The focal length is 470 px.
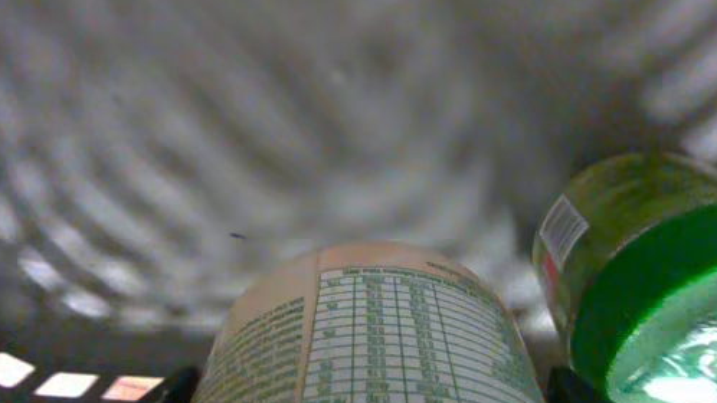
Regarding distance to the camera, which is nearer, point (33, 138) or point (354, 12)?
point (354, 12)

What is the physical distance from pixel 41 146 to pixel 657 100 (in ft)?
0.75

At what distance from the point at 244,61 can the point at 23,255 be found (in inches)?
5.48

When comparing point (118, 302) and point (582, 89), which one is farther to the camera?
point (118, 302)

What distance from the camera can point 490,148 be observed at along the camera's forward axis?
0.528 feet

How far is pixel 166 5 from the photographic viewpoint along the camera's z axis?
16.8 cm

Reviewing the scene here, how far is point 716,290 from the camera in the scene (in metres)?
0.08

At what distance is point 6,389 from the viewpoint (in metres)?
0.19

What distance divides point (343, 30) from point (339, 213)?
0.07 metres

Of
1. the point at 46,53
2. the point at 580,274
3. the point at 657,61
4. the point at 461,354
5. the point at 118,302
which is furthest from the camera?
the point at 118,302

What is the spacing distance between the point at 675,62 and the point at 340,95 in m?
0.11

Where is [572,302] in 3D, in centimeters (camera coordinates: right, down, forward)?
(5.2, 2.5, 11.0)

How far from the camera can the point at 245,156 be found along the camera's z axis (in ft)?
0.59

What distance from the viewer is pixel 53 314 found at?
220mm

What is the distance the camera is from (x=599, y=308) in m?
0.10

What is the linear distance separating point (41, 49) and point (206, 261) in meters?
0.10

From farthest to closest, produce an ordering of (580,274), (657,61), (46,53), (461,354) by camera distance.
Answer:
(46,53) → (657,61) → (580,274) → (461,354)

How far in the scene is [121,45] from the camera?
17.6 centimetres

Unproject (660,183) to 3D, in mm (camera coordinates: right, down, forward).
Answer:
(79, -5, 117)

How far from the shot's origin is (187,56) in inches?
6.78

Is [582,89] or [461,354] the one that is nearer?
[461,354]

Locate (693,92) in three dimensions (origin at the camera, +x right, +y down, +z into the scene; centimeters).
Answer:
(10.7, -3.5, 14.4)

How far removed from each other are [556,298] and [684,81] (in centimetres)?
8.4
